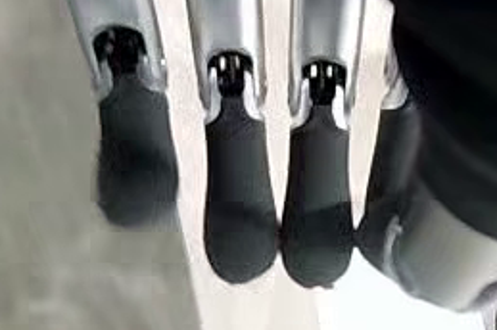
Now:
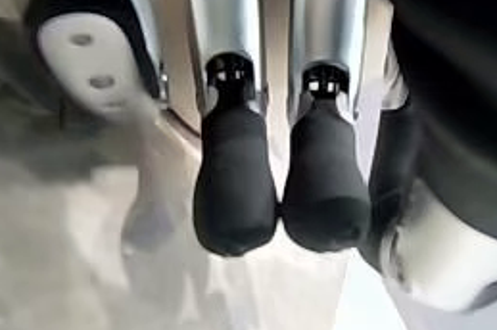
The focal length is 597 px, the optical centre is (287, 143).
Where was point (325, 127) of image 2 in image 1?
moved
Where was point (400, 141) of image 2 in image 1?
on the gripper
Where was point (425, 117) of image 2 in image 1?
on the gripper
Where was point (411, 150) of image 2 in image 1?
on the gripper
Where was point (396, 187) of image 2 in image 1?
on the gripper
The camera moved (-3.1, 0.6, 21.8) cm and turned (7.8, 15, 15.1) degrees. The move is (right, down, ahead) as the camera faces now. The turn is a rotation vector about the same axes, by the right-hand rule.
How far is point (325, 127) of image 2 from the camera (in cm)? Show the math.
Same point in image 1: it moved, so can't triangulate
Depth ≈ 14.0 cm
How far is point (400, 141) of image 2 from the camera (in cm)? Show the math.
Same point in image 1: it moves with the camera, so can't triangulate
Depth ≈ 12.2 cm
